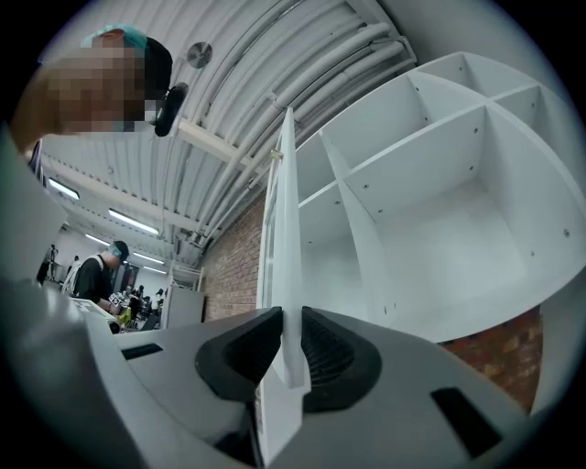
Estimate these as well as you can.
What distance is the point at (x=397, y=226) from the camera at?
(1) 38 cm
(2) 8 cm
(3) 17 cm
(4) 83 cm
1
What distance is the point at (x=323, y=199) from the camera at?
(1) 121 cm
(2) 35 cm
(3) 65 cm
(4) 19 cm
2
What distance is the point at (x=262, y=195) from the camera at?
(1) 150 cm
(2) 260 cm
1
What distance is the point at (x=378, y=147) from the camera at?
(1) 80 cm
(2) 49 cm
2
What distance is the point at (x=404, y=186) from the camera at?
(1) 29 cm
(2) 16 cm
1
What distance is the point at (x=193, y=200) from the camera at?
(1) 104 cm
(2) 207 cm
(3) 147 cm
2
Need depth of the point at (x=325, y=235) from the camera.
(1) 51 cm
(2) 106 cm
1
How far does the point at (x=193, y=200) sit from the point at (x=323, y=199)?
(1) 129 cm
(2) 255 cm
2
